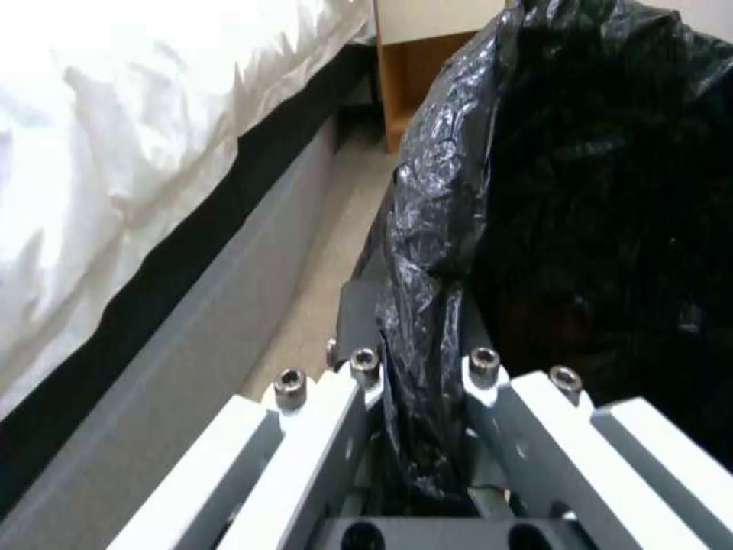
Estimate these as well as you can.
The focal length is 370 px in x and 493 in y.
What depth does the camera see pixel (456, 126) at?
11.0 cm

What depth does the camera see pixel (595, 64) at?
14.7 cm

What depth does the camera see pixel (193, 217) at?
57.2 cm

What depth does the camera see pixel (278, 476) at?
6.8 cm

